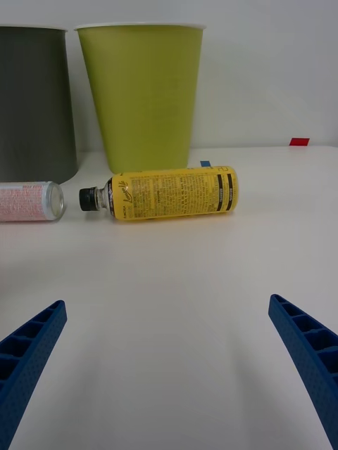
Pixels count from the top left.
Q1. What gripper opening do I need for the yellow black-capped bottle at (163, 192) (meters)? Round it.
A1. 0.06 meters

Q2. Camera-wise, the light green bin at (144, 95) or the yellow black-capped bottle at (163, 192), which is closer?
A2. The yellow black-capped bottle

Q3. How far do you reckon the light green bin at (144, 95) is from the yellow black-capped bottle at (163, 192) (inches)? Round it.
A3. 7 inches

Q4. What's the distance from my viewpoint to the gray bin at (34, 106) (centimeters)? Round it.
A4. 40 centimeters

